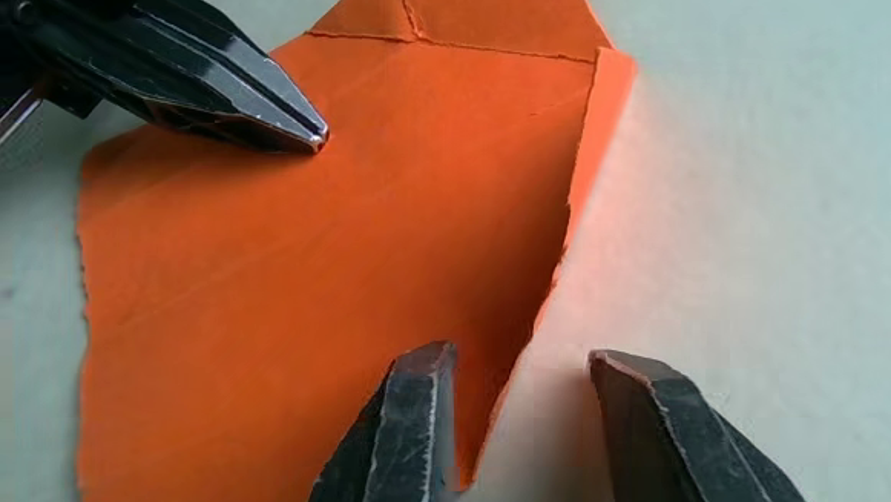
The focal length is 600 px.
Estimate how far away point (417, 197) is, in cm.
13.4
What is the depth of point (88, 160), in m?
0.173
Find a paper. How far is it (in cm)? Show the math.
Location: (258, 286)
Opposite edges: (79, 452), (629, 85)
Size in the image = √((629 − 79)² + (452 − 85)²) = 661 px
True size ≈ 14.2 cm
Distance = focal length × true size ÷ size in the image = 600 × 14.2 ÷ 661 = 12.9 cm
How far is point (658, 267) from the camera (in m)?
0.115
